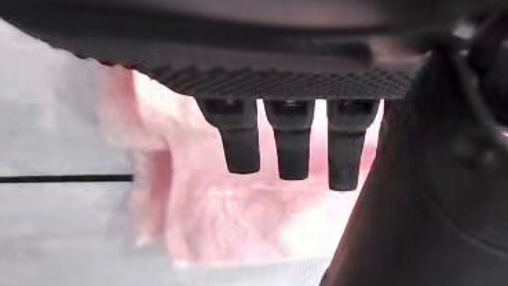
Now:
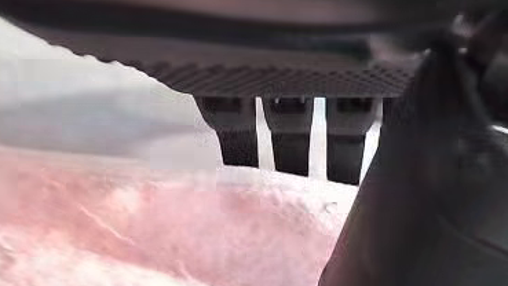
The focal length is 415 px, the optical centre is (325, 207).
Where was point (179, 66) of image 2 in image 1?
on the gripper
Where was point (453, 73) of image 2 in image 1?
on the gripper
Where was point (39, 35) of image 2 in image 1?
on the gripper
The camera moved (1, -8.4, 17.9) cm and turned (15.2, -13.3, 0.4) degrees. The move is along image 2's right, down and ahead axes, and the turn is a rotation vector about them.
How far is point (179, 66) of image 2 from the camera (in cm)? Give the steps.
In image 1: it moves with the camera, so can't triangulate
Depth by eye ≈ 5.3 cm
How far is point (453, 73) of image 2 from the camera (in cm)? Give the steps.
In image 1: it moves with the camera, so can't triangulate
Depth by eye ≈ 7.4 cm
